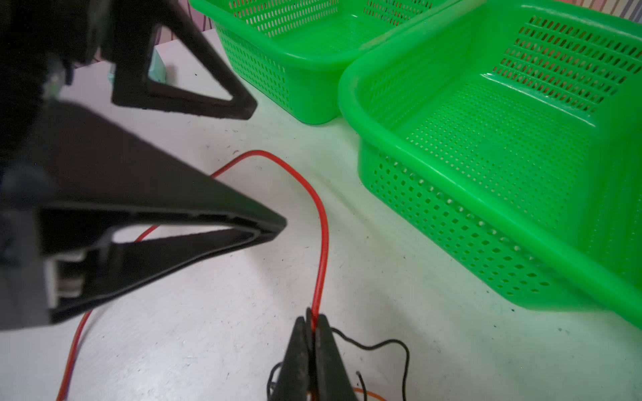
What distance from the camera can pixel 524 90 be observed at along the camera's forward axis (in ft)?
1.09

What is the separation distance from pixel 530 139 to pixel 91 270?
1.379 feet

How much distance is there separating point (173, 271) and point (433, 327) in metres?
0.19

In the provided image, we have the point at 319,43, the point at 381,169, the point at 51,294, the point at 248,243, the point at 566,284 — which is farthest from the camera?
the point at 319,43

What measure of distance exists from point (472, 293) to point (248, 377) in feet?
0.62

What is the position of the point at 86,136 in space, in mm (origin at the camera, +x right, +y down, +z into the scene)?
(-42, -11, 42)

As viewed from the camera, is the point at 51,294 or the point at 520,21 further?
the point at 520,21

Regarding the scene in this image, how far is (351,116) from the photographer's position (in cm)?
15.8

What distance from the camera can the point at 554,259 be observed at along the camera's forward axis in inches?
4.21

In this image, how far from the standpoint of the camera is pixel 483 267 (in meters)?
0.17

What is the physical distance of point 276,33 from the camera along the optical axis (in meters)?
0.39

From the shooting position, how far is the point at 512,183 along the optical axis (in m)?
0.25

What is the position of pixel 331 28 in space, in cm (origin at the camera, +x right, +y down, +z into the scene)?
(4.6, -31.4, 44.1)

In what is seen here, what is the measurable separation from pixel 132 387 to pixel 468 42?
1.657 feet

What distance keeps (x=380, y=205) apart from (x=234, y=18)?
234 mm

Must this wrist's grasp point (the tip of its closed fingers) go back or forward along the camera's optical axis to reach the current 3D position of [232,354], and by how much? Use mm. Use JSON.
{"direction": "forward", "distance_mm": 68}

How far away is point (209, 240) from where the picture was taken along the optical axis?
0.297 ft

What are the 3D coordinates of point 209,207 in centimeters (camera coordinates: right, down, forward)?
(-2.8, 0.2, 6.3)

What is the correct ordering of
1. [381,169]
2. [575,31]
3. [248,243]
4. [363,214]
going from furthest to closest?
1. [575,31]
2. [363,214]
3. [381,169]
4. [248,243]

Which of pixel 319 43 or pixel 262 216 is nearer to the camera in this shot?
pixel 262 216

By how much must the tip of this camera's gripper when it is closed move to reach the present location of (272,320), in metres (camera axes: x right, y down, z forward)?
(-0.027, 0.038, 0.080)

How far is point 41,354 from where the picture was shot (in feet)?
0.52

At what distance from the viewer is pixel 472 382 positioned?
158mm

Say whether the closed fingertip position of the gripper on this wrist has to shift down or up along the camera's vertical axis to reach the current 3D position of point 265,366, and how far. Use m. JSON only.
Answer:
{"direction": "down", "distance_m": 0.061}

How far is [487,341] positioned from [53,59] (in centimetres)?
27.8

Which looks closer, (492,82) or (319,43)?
(492,82)

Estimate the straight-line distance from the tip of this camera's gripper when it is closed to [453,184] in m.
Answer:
0.11
